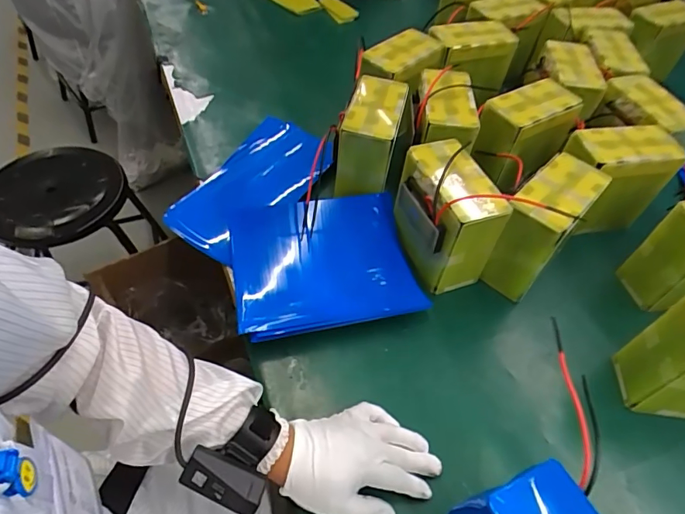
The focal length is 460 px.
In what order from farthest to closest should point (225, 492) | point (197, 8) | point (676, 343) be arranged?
point (197, 8) > point (676, 343) > point (225, 492)

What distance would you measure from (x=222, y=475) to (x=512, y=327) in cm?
39.9

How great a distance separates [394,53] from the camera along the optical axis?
29.81 inches

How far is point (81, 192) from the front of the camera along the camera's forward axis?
3.603 feet

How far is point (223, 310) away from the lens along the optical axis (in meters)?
1.205

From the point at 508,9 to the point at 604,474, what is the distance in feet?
2.772

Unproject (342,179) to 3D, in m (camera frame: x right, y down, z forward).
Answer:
(0.001, -0.110, 0.646)

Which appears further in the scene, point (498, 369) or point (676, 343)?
point (498, 369)

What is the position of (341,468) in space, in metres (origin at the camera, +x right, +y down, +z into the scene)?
(-0.001, 0.196, 0.424)

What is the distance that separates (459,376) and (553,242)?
0.642 ft

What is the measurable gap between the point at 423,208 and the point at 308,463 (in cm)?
32.1

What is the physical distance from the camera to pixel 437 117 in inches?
24.90

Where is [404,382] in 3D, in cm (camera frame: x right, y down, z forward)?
(7.4, 14.9, 54.6)

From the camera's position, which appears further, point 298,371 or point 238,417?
point 298,371

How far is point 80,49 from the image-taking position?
57.87 inches

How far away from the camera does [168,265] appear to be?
3.628 ft

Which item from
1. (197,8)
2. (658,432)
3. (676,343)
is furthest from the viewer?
(197,8)

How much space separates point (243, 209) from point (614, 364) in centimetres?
52.2

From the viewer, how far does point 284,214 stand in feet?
2.061

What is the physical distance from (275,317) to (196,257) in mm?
630

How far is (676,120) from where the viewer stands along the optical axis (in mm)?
679

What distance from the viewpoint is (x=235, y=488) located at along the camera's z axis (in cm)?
38.4
